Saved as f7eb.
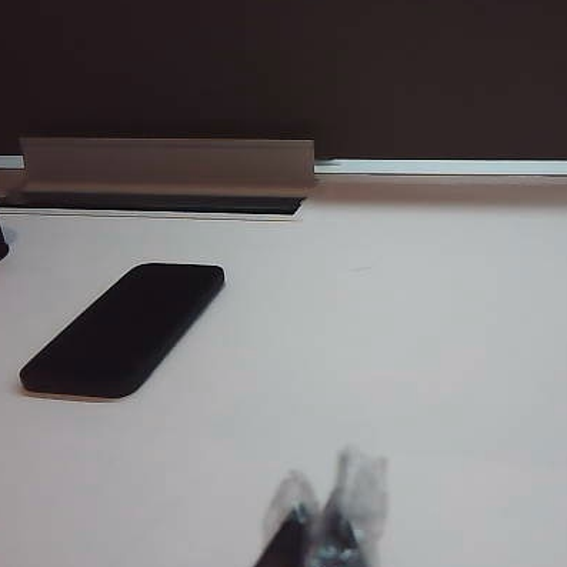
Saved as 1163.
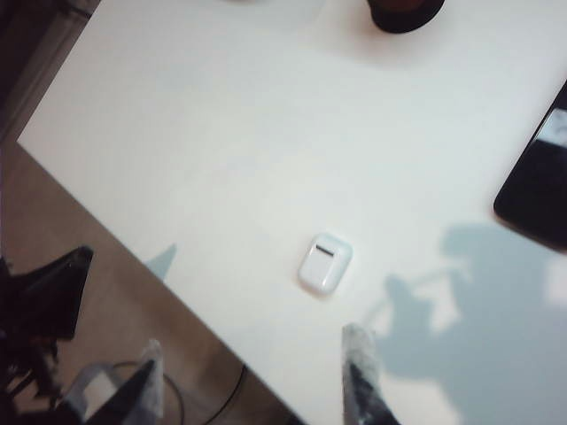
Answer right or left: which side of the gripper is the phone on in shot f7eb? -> Left
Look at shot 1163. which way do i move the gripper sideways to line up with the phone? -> Right
